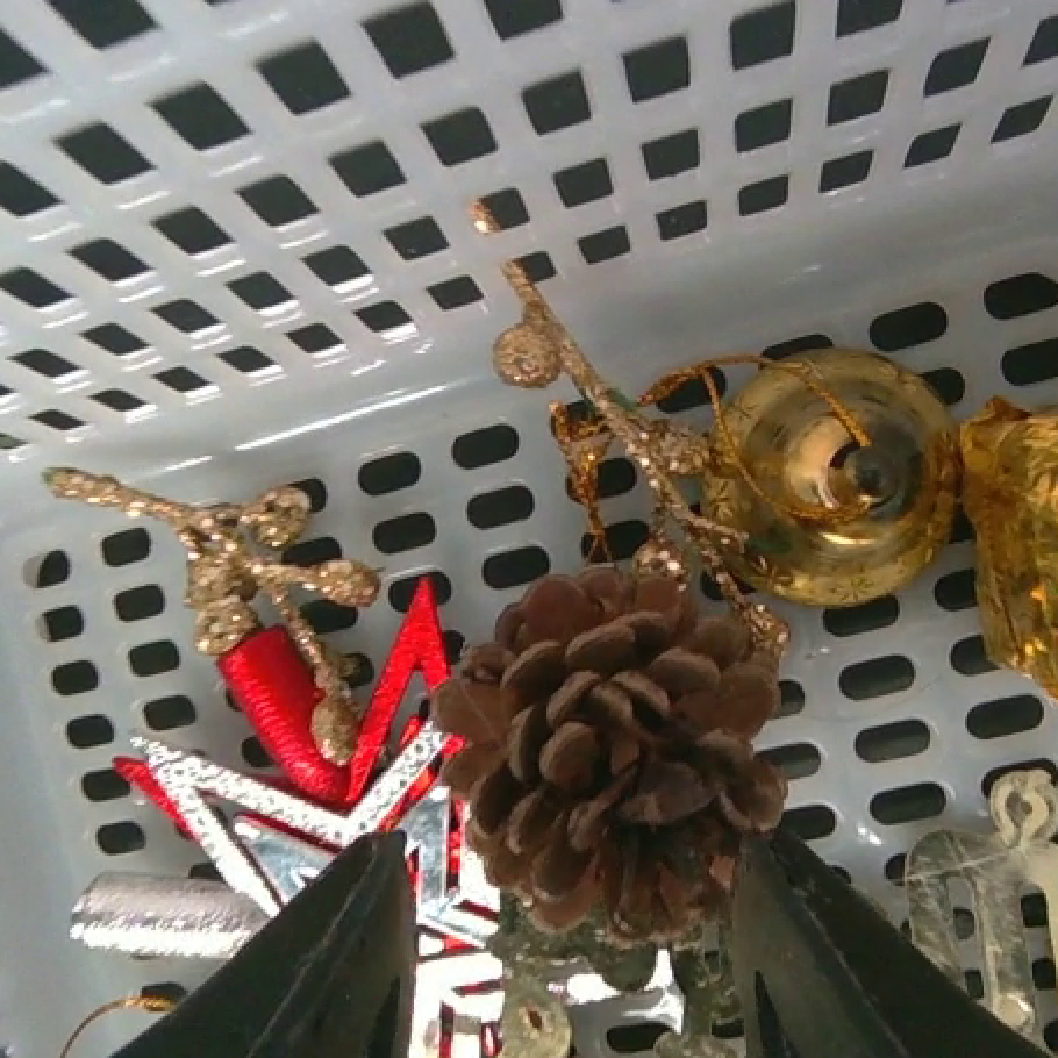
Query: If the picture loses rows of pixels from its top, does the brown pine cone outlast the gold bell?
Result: Yes
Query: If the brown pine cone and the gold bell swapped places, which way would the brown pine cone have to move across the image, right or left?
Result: Right
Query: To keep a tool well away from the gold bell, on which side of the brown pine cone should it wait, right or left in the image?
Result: Left
